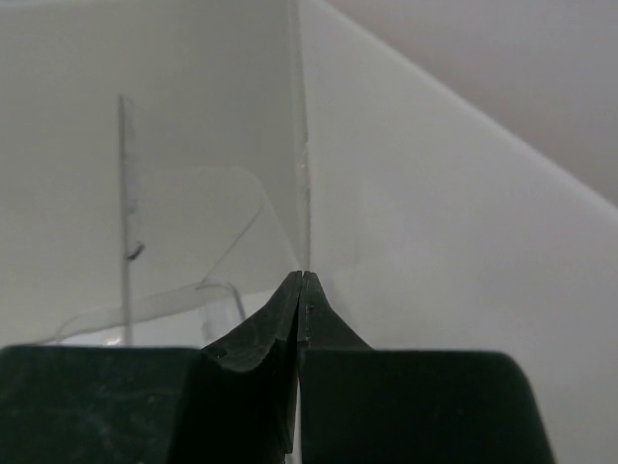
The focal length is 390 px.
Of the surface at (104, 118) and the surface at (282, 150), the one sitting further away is the surface at (282, 150).
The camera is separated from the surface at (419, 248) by 13 in.
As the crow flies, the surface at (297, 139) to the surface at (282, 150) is 1 in.
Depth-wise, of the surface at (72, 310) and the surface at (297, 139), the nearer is the surface at (297, 139).
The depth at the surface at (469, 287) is 11 in.
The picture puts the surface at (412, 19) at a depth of 12 in.
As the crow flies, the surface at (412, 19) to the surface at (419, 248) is 7 in.
